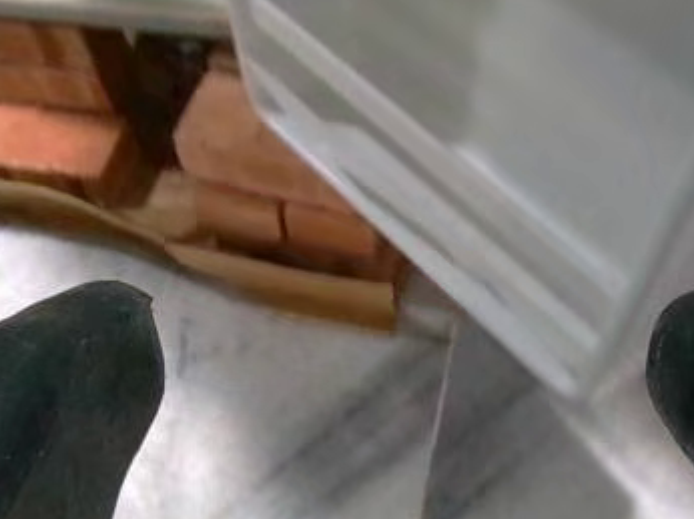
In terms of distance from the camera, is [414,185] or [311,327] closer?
[414,185]

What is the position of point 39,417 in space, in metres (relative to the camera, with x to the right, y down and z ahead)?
(-0.026, 0.013, 0.069)

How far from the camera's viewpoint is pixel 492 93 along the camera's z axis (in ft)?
1.470

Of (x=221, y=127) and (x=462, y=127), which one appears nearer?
(x=462, y=127)

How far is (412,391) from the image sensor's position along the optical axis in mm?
809

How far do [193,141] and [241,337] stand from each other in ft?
0.697

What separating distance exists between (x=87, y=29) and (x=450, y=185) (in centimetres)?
51.8

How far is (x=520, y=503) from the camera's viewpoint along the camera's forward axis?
29.19 inches

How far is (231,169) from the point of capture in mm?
768

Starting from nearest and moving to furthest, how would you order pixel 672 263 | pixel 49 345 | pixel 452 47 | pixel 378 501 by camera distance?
pixel 49 345 < pixel 672 263 < pixel 452 47 < pixel 378 501

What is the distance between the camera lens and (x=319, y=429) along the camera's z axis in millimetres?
796

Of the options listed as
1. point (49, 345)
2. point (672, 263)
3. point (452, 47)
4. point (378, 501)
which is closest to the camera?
point (49, 345)

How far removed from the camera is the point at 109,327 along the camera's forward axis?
0.282 ft

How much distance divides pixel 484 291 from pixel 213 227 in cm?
39.4

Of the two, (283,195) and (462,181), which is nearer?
(462,181)

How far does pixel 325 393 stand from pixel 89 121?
41.2cm

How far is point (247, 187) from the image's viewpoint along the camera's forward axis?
778 millimetres

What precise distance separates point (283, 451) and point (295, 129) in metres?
0.342

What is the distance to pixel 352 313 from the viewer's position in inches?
33.18

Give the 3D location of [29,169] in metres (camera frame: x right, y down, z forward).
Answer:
(-0.348, -0.098, 0.906)

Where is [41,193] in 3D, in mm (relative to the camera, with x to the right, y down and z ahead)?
(-326, -70, 882)

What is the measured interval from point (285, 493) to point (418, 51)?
461 mm

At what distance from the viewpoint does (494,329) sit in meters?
0.521
